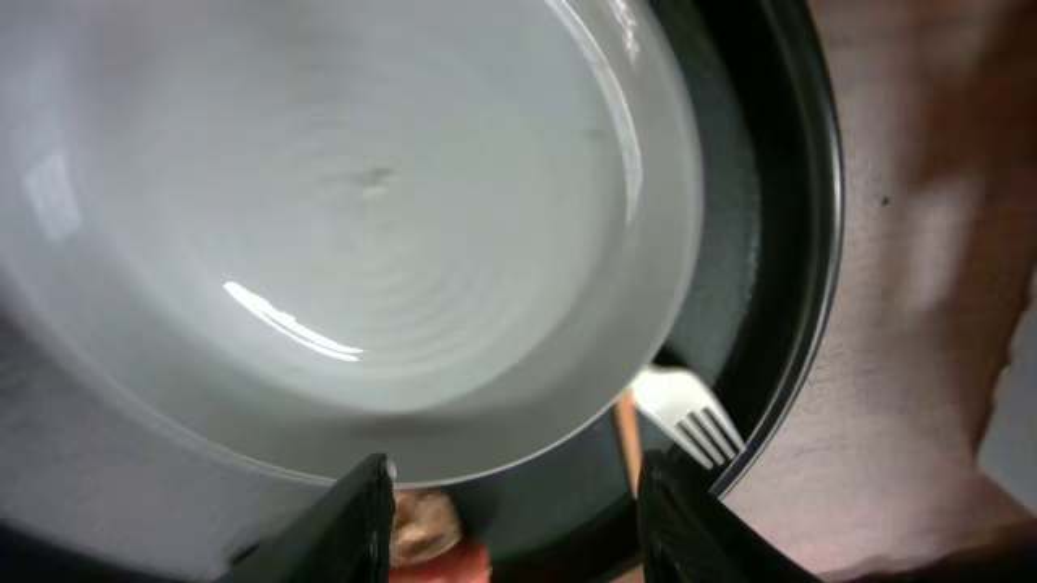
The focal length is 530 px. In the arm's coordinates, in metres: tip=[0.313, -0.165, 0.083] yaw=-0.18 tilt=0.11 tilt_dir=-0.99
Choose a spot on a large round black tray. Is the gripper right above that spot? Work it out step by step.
Large round black tray: at (114, 499)
Where the gripper would land: (497, 257)
Offset right in the image ≈ -0.165 m
Offset up in the image ≈ -0.112 m
Image right, in the arm's axes = (cos(yaw), sin(yaw)) = (cos(-0.18), sin(-0.18)) = (0.984, -0.179)
Image up, in the arm's axes = (-sin(yaw), cos(yaw)) = (0.179, 0.984)
Move = offset right * image right + offset up * image up = -0.165 * (0.984, -0.179) + (-0.112) * (0.179, 0.984) = (-0.182, -0.081) m
Goal = tip + move = (0.313, -0.165) + (-0.182, -0.081) = (0.131, -0.246) m
Distance to move = sqrt((-0.182)^2 + (-0.081)^2) = 0.199 m
Lined up (within 0.02 m)? 0.199 >= 0.02, so no
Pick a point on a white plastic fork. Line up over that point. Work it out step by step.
White plastic fork: at (674, 399)
Where the gripper would land: (497, 257)
Offset right in the image ≈ 0.068 m
Offset up in the image ≈ -0.062 m
Image right, in the arm's axes = (cos(yaw), sin(yaw)) = (cos(-0.18), sin(-0.18)) = (0.984, -0.179)
Image up, in the arm's axes = (-sin(yaw), cos(yaw)) = (0.179, 0.984)
Move = offset right * image right + offset up * image up = 0.068 * (0.984, -0.179) + (-0.062) * (0.179, 0.984) = (0.056, -0.073) m
Goal = tip + move = (0.313, -0.165) + (0.056, -0.073) = (0.369, -0.238) m
Distance to move = sqrt(0.056^2 + (-0.073)^2) = 0.092 m
Lined up already (within 0.02 m)? 0.092 >= 0.02, so no
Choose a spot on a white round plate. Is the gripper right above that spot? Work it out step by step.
White round plate: at (350, 201)
Where the gripper would land: (497, 257)
Offset right in the image ≈ -0.044 m
Offset up in the image ≈ 0.022 m
Image right, in the arm's axes = (cos(yaw), sin(yaw)) = (cos(-0.18), sin(-0.18)) = (0.984, -0.179)
Image up, in the arm's axes = (-sin(yaw), cos(yaw)) = (0.179, 0.984)
Move = offset right * image right + offset up * image up = -0.044 * (0.984, -0.179) + 0.022 * (0.179, 0.984) = (-0.039, 0.030) m
Goal = tip + move = (0.313, -0.165) + (-0.039, 0.030) = (0.274, -0.135) m
Distance to move = sqrt((-0.039)^2 + 0.030^2) = 0.049 m
Lined up (within 0.02 m)? 0.049 >= 0.02, so no
